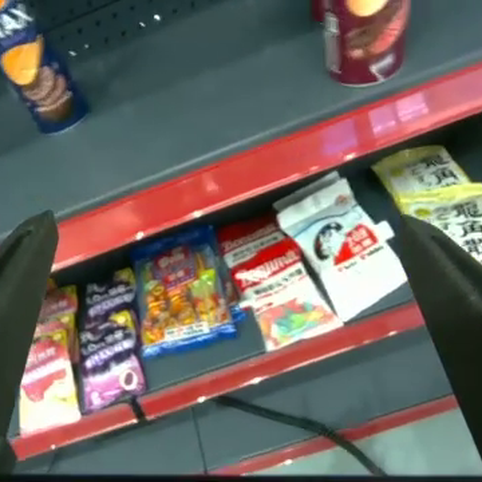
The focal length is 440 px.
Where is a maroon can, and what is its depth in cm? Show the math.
Pixel: (364, 22)
Edges: (326, 42), (403, 42)
Span in pixels = 403 - 326 = 77 px
Physical span ≈ 6.1 cm
Distance from the camera = focal length * physical span / span in pixels = 440 * 6.1 / 77 = 34.9 cm
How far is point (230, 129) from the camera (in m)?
0.41
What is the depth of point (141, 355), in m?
0.77
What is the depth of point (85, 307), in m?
0.87
